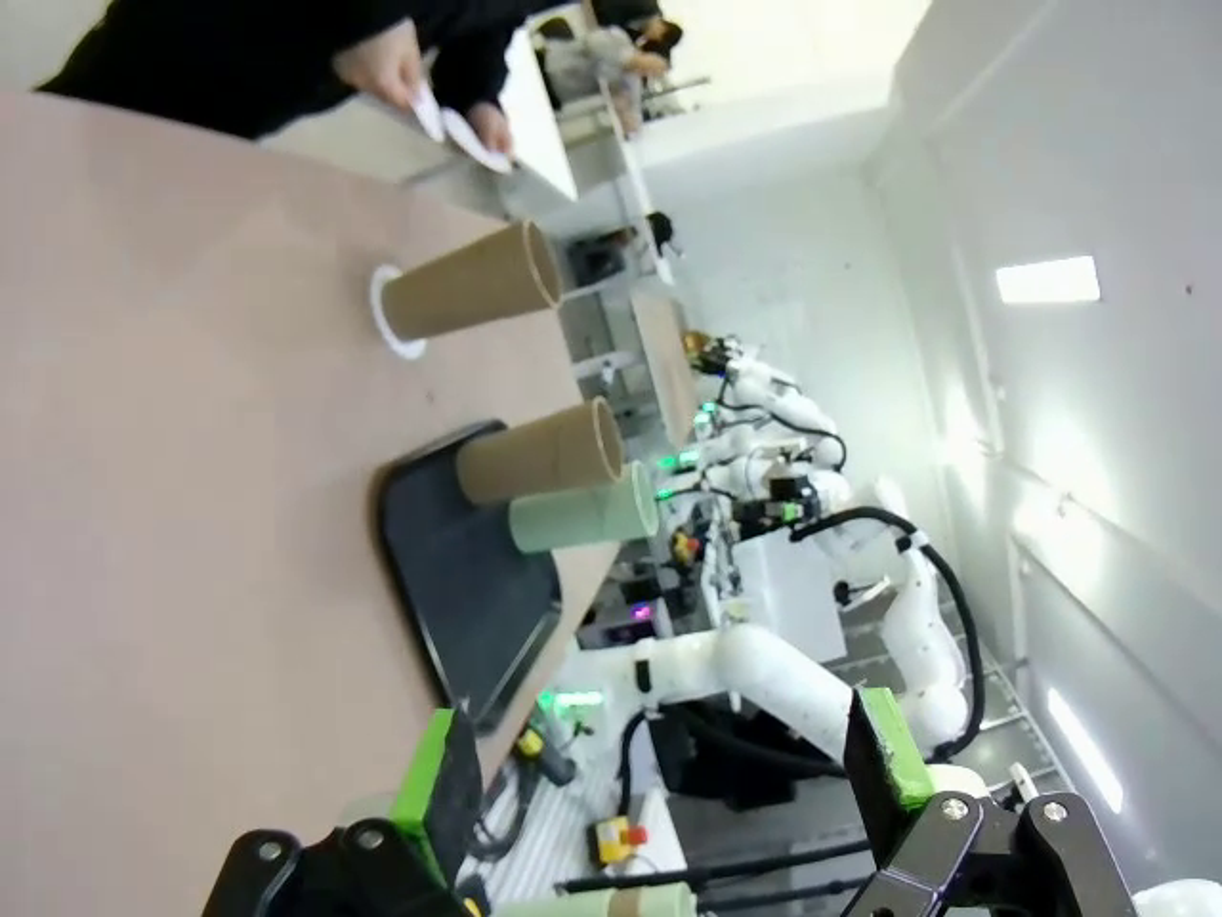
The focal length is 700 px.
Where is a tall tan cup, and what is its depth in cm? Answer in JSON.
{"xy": [566, 449], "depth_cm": 66.3}
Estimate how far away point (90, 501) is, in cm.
28.7
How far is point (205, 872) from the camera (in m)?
0.284
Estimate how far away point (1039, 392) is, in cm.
302.5
